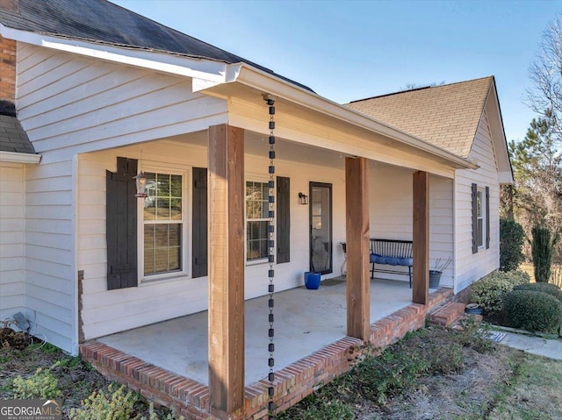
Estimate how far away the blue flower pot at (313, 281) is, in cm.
691.0
